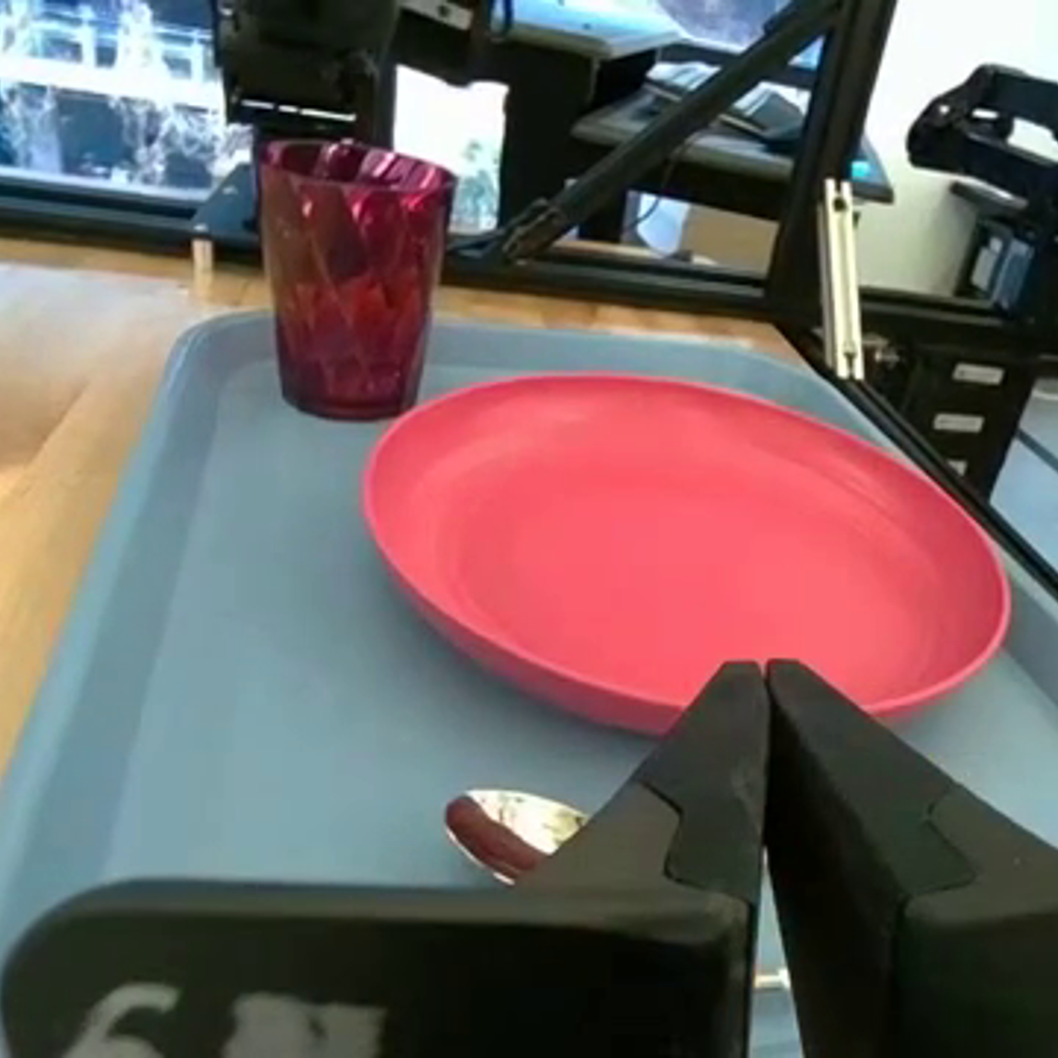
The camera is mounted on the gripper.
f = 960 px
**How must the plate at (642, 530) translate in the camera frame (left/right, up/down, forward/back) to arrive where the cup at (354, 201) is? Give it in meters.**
0.125 m left, then 0.143 m up, then 0.014 m back.

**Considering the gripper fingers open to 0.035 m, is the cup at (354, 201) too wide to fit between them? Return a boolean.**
True

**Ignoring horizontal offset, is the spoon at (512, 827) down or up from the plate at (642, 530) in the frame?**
Down.

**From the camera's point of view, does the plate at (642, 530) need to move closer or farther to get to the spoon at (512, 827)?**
Closer.

